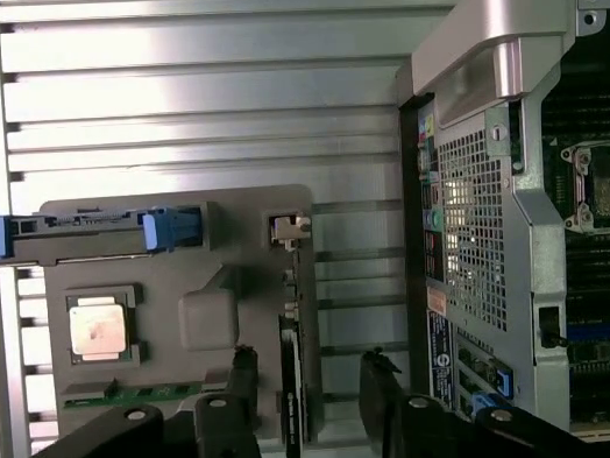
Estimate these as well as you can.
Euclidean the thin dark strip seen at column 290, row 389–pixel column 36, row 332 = 22.4 cm
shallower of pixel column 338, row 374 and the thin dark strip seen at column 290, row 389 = The thin dark strip seen at column 290, row 389
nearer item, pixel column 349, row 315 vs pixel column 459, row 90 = Pixel column 459, row 90
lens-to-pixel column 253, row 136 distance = 37.4 cm
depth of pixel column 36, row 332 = 36.9 cm
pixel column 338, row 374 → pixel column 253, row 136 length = 21.1 cm
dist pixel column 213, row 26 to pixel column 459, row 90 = 20.0 cm
